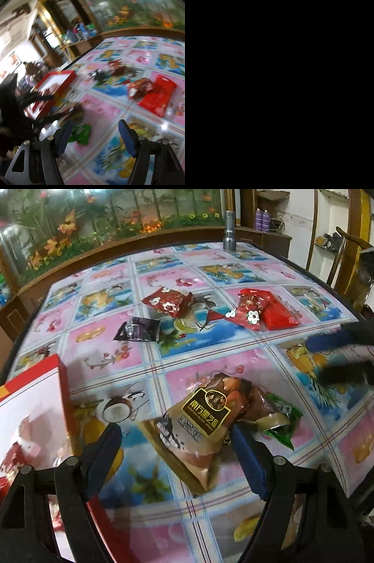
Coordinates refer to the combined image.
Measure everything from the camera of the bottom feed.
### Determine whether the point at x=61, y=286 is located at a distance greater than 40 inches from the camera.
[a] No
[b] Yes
a

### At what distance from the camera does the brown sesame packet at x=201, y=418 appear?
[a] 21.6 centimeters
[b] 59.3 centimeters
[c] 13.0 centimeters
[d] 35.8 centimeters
c

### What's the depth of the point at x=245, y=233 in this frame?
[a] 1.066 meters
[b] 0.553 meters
a

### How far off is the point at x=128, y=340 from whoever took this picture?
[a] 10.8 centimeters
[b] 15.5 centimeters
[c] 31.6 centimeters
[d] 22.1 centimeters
d

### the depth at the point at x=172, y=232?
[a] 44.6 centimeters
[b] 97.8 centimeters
b

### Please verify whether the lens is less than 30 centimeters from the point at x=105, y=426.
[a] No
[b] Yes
b

